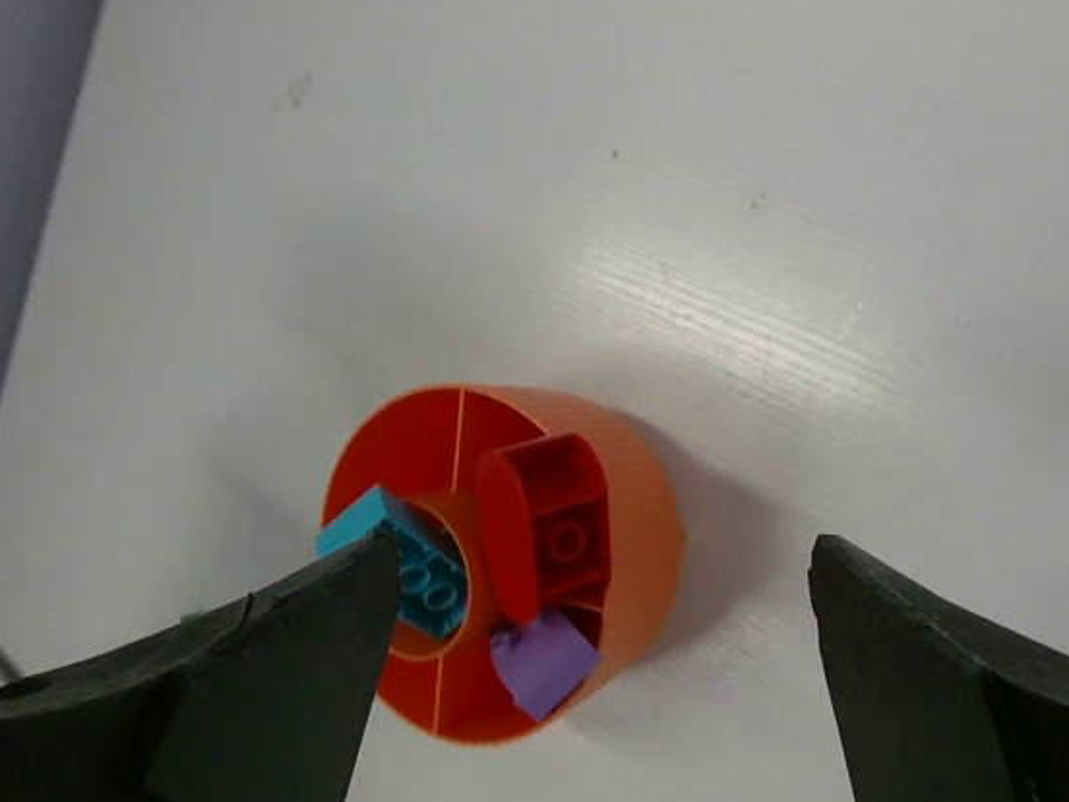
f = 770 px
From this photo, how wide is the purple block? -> 3.3 cm
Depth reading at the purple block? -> 27.1 cm
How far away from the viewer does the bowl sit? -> 32.3 cm
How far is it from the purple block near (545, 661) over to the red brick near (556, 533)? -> 5.0 cm
